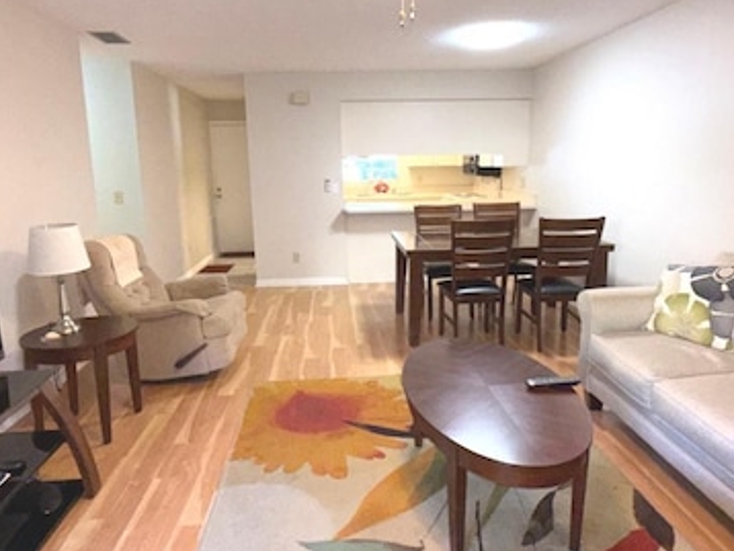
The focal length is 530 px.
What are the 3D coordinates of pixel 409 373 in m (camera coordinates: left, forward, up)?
(-0.19, 2.35, -0.43)

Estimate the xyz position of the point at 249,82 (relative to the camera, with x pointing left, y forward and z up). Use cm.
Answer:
(123, 542, 203)

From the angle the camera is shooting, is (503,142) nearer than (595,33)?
No

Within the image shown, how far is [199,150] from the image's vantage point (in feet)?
23.6

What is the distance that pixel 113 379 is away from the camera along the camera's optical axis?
3570mm

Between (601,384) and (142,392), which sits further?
(142,392)

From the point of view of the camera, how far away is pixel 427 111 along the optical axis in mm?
5754

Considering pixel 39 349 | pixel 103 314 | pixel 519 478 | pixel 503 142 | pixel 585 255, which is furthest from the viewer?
pixel 503 142

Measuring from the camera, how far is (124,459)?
2573mm

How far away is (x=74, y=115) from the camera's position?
12.0 ft

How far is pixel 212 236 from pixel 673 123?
615 cm

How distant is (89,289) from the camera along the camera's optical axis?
10.6ft

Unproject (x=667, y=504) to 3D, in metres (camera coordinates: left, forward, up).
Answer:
(-1.21, 2.16, -0.92)

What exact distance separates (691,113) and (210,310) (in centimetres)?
327

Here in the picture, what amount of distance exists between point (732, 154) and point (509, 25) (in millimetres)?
1742

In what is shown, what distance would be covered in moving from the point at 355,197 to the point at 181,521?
16.4ft

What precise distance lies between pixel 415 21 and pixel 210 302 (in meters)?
2.40

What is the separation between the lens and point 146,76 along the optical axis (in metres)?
5.14

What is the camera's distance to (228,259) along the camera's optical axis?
25.5ft

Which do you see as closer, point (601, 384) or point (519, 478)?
point (519, 478)

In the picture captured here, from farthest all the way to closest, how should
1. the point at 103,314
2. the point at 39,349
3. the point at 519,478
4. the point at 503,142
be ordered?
1. the point at 503,142
2. the point at 103,314
3. the point at 39,349
4. the point at 519,478

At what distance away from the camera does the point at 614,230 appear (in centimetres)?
431

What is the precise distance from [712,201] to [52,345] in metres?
3.73
